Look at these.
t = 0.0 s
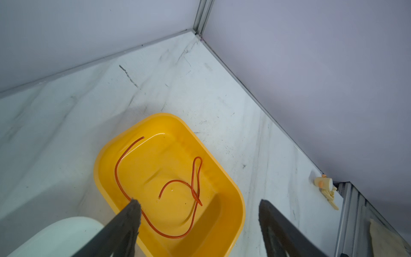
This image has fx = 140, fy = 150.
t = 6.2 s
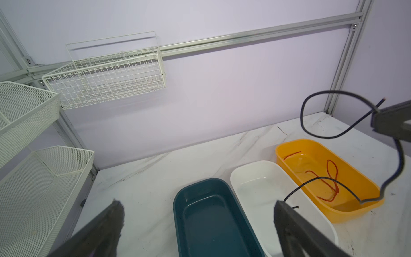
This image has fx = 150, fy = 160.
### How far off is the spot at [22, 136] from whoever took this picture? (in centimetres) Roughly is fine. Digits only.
26

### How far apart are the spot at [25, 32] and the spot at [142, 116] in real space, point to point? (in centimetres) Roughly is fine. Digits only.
39

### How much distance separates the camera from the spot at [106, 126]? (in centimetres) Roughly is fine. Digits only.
59

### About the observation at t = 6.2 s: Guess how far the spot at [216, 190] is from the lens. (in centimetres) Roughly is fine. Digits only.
47

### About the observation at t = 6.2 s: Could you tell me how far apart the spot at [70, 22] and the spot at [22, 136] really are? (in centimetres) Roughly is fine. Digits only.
33

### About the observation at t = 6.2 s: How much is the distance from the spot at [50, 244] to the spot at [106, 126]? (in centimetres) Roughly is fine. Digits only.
40

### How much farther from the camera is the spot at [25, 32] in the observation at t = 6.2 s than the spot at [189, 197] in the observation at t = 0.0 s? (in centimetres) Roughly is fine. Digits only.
10

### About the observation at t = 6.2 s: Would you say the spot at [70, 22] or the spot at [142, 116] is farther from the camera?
spot at [142, 116]

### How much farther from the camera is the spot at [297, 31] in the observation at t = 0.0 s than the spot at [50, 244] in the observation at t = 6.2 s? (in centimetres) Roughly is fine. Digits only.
10

